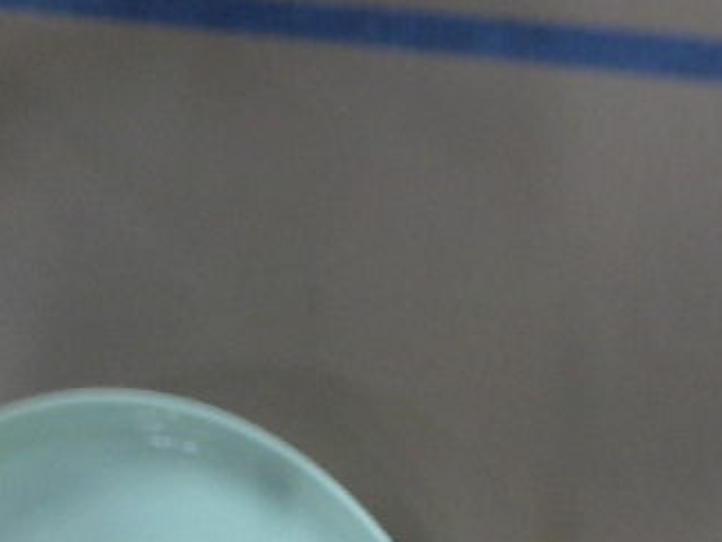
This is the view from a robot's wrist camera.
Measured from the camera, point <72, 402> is 254 mm away.
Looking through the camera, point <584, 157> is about 235 mm away.
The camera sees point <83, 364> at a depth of 271 mm.
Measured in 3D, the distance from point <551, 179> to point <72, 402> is 127 mm.
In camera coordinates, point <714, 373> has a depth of 221 mm.
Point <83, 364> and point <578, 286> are 128 mm apart.
